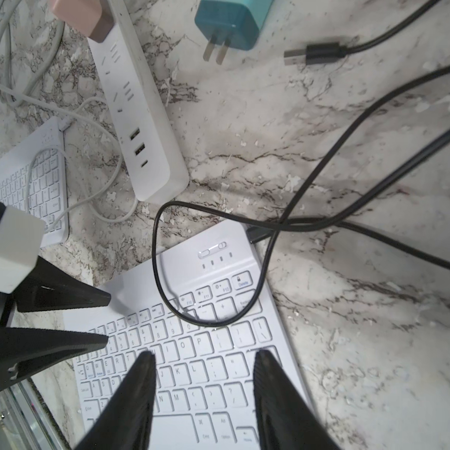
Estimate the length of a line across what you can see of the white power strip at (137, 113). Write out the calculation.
True size ≈ 15.8 cm
Edges: (109, 32), (167, 200)
Apparent size = √((167 − 109)² + (200 − 32)²) = 178 px
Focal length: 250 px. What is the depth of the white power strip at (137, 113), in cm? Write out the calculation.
Distance from the camera = focal length × true size / apparent size = 250 × 15.8 / 178 = 22.2 cm
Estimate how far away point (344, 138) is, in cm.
14.4
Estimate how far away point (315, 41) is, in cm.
15.6
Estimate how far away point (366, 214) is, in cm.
14.0
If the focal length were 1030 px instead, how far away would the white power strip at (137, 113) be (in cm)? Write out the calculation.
Distance from the camera = focal length × true size / apparent size = 1030 × 15.8 / 178 = 91.4 cm
